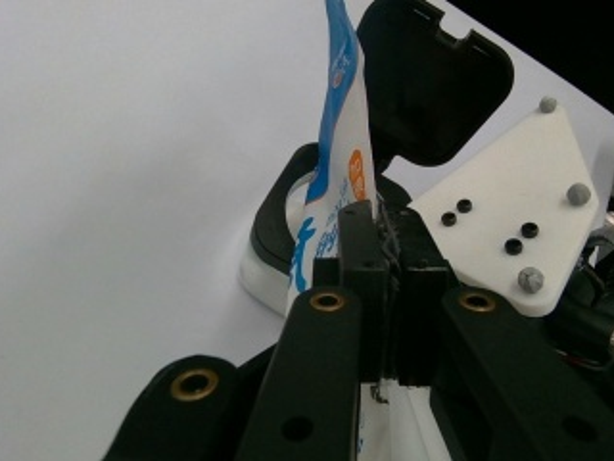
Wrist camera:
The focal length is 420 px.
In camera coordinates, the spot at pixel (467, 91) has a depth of 186 mm.
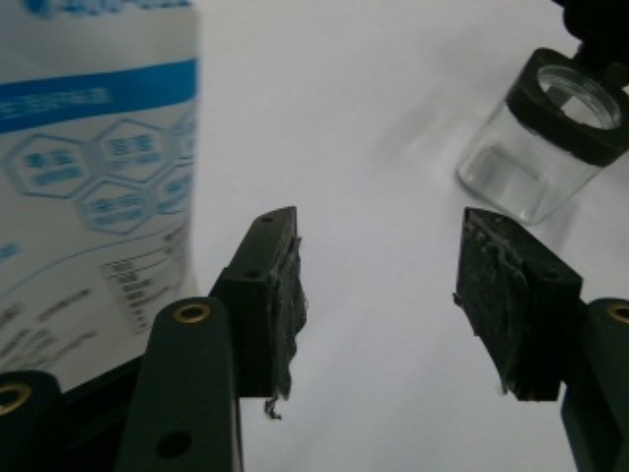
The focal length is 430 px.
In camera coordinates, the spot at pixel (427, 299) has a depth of 240 mm.
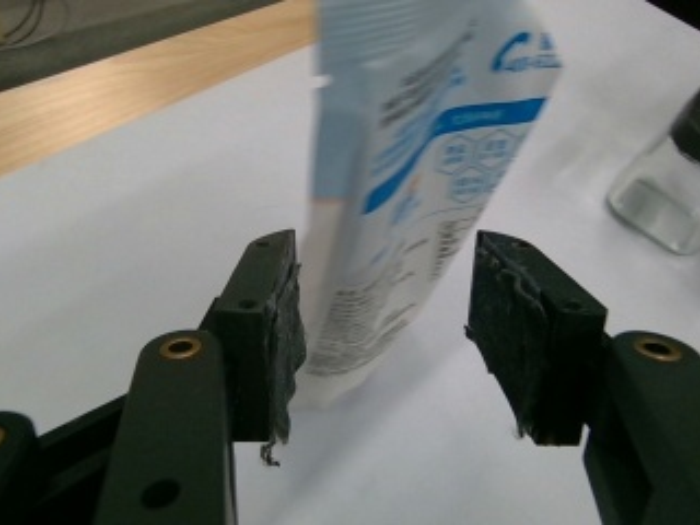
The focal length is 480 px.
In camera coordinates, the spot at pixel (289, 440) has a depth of 217 mm.
